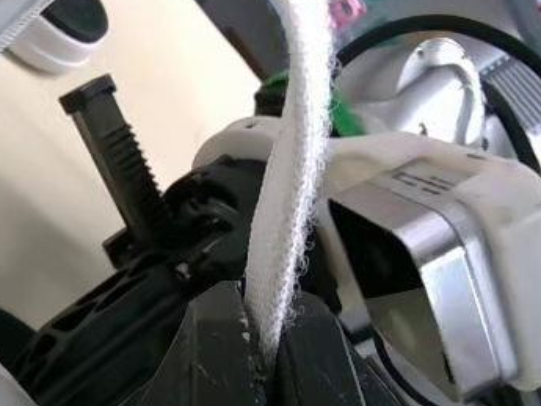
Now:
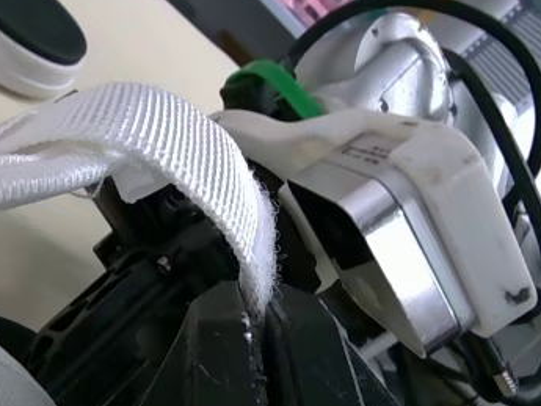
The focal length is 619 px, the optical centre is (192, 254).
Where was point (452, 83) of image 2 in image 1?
[487, 117]
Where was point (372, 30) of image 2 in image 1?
[417, 52]
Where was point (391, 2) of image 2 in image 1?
[436, 25]
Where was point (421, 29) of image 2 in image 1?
[464, 56]
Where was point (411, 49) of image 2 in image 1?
[454, 76]
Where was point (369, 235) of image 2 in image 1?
[425, 271]
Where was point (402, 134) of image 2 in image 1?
[467, 166]
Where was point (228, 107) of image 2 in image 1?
[260, 113]
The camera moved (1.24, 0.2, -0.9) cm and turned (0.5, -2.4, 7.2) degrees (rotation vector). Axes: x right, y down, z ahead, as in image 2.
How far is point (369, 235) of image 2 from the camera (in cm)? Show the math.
Match in image 1: (425, 271)
Lens distortion: small
Corrected for the turn = (425, 271) rotated by (-0.5, 2.4, -7.2) degrees = (456, 245)
Disparity in x = 456 - 369 = 87 px
Pixels from centre = 456 - 192 = 264 px
Depth = (focal length * move right - pixels from centre * move ahead) / disparity = (619 * 1.24 - 264 * (-0.9)) / 87 = (767.56 - (-237.6)) / 87 = 1005.16 / 87 = 11.6 cm
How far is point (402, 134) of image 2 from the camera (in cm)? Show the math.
Match in image 1: (467, 166)
Lens distortion: small
Corrected for the turn = (467, 166) rotated by (-0.5, 2.4, -7.2) degrees = (485, 134)
Disparity in x = 485 - 402 = 83 px
Pixels from centre = 485 - 192 = 293 px
Depth = (focal length * move right - pixels from centre * move ahead) / disparity = (619 * 1.24 - 293 * (-0.9)) / 83 = (767.56 - (-263.7)) / 83 = 1031.26 / 83 = 12.4 cm
